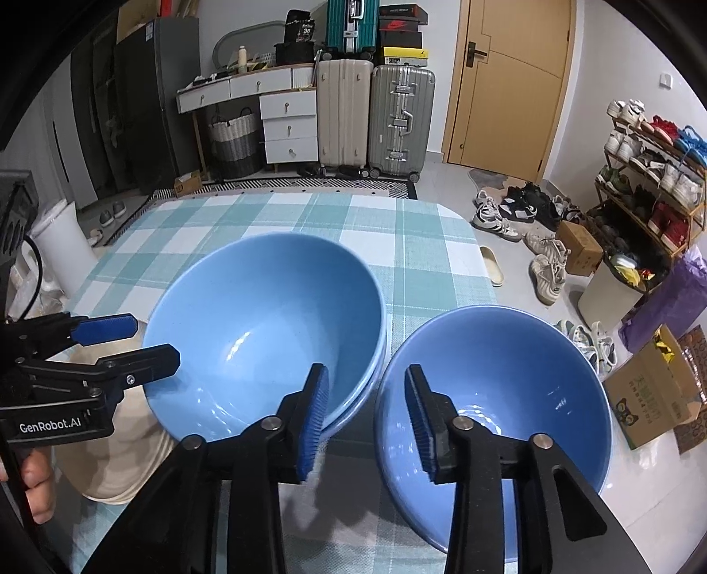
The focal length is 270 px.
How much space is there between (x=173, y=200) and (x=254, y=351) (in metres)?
2.011

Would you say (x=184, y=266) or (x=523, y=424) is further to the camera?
(x=184, y=266)

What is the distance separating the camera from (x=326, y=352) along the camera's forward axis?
0.212m

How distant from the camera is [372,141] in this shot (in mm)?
1515

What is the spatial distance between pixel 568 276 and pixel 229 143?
2211 mm

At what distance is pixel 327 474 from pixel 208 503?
0.514 feet

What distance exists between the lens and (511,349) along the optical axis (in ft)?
0.608

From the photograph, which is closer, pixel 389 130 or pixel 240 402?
pixel 240 402

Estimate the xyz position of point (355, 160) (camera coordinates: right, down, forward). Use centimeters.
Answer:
(0.5, -81.7, 161.2)

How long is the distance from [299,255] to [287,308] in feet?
0.161

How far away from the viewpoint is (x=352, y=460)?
0.599 feet

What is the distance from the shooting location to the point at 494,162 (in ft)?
6.343

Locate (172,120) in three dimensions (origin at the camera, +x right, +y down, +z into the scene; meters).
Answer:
(-1.330, -1.241, 1.367)

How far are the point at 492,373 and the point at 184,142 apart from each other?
7.567 ft

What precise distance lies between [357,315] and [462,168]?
2.222 m

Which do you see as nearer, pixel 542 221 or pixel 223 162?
pixel 542 221

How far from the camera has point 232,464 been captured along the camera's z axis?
0.059 meters

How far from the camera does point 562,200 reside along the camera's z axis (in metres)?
1.410

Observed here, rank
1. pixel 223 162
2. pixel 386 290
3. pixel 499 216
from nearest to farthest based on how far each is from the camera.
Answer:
1. pixel 386 290
2. pixel 499 216
3. pixel 223 162

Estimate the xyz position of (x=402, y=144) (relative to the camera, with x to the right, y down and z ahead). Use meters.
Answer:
(0.293, -0.890, 1.492)

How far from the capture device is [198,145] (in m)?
1.613

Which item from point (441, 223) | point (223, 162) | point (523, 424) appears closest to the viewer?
point (523, 424)

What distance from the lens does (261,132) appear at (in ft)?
5.437
